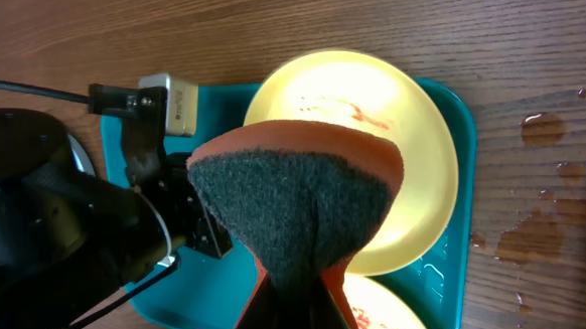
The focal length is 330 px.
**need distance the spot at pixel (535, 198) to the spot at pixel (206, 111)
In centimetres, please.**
about 30.1 centimetres

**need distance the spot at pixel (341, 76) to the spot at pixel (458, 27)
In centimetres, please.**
about 9.1 centimetres

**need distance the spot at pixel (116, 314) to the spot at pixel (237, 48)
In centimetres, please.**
about 44.2 centimetres

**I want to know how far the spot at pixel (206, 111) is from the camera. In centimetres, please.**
about 34.7 centimetres

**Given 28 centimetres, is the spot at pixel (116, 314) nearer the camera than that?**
no

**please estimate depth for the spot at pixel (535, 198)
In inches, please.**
about 9.3 inches

